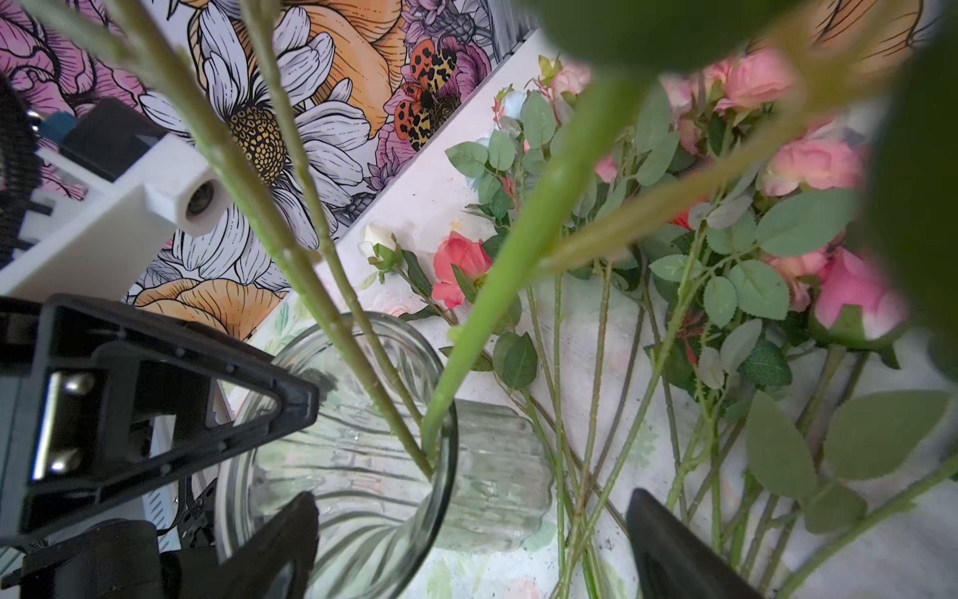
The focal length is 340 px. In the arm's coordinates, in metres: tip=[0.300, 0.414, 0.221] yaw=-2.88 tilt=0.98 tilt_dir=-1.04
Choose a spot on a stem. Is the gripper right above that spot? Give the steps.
Stem: pixel (830, 552)
Spot straight below the gripper: (564, 499)
Offset right in the image ~ 0.158 m
Offset up in the image ~ -0.025 m
Image right, in the arm's axes = (cos(yaw), sin(yaw)) = (cos(-2.88), sin(-2.88)) = (-0.966, -0.259)
Image up, in the arm's axes = (-sin(yaw), cos(yaw)) = (0.259, -0.966)
Move = offset right * image right + offset up * image up = 0.158 * (-0.966, -0.259) + (-0.025) * (0.259, -0.966) = (-0.159, -0.017) m
Goal = tip + move = (0.300, 0.414) + (-0.159, -0.017) = (0.141, 0.397) m
Length of the move = sqrt((-0.159)**2 + (-0.017)**2) = 0.160 m
Lined up (within 0.02 m)? 0.160 >= 0.02, so no
